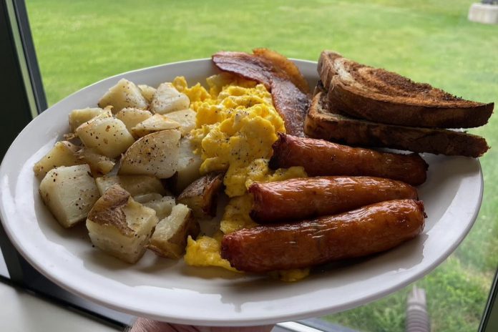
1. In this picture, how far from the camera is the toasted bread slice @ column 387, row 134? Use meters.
0.408 meters
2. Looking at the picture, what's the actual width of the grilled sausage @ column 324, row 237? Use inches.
0.9 inches
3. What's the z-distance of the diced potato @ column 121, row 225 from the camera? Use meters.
0.373 meters
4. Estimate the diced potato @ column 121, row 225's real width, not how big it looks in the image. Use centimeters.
3.5 centimeters
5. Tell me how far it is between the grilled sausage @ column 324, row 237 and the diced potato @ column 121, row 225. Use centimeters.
10.6 centimeters
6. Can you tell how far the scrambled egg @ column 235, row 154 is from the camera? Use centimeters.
40.6 centimeters
